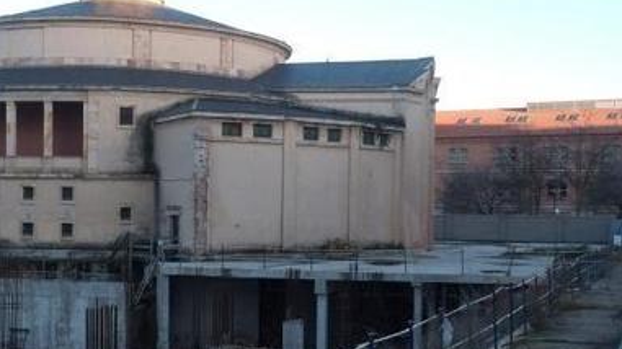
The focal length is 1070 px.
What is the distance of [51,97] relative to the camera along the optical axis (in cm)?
4741

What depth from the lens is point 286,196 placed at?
148 ft

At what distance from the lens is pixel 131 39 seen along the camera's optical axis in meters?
50.3

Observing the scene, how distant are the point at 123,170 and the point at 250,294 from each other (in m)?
10.1

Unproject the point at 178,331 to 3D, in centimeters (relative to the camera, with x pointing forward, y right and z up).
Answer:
(4041, -504, -600)

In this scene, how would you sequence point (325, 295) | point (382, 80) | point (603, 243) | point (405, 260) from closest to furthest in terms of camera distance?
point (325, 295) < point (405, 260) < point (382, 80) < point (603, 243)

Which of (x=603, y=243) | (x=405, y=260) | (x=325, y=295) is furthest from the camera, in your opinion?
(x=603, y=243)

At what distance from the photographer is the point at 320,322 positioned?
36011 millimetres

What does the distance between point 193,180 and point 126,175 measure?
5.45 metres

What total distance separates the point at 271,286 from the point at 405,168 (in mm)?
13170

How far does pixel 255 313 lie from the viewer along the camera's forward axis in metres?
40.7

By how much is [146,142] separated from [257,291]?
1053 centimetres

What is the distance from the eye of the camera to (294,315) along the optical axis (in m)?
38.6

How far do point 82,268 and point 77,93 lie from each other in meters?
8.16

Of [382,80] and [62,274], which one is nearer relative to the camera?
[62,274]

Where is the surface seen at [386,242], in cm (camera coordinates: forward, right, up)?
(5075, 352, -320)

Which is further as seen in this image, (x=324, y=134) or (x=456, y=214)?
(x=456, y=214)

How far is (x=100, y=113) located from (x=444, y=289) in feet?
62.3

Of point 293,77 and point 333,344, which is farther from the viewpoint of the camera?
point 293,77

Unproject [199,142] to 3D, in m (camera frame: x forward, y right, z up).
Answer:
(43.23, -4.48, 1.28)

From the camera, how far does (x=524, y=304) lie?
22.6m

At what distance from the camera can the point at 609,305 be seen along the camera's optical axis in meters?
26.7

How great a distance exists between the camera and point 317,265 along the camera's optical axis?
40107 millimetres
